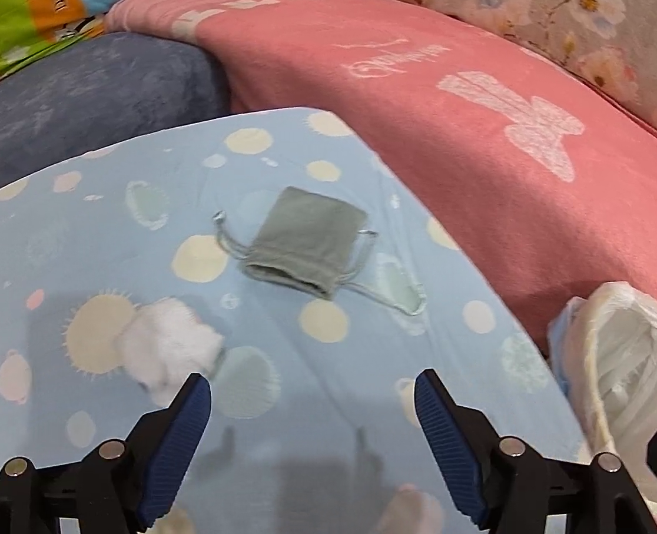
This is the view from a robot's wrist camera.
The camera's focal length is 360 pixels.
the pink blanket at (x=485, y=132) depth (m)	0.378
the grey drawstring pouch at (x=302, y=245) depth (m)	0.271
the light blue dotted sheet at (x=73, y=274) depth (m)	0.238
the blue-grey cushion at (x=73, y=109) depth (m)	0.421
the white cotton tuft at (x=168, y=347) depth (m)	0.186
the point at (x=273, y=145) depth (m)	0.368
